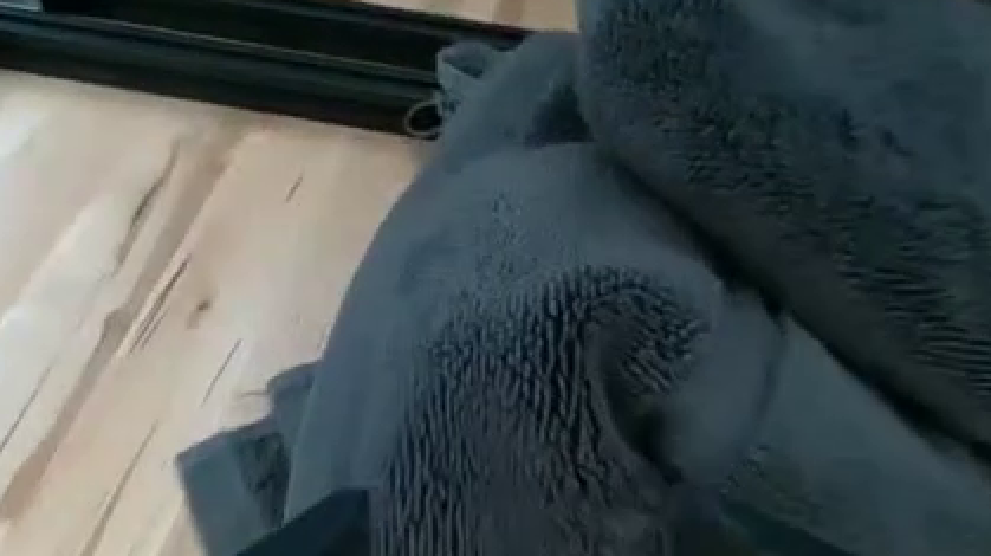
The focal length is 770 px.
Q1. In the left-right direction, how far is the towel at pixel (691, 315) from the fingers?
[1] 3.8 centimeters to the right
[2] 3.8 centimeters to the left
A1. [1] 3.8 centimeters to the right

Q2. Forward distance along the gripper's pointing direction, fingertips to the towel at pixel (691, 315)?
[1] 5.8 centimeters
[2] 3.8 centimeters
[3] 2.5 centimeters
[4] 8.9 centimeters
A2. [1] 5.8 centimeters

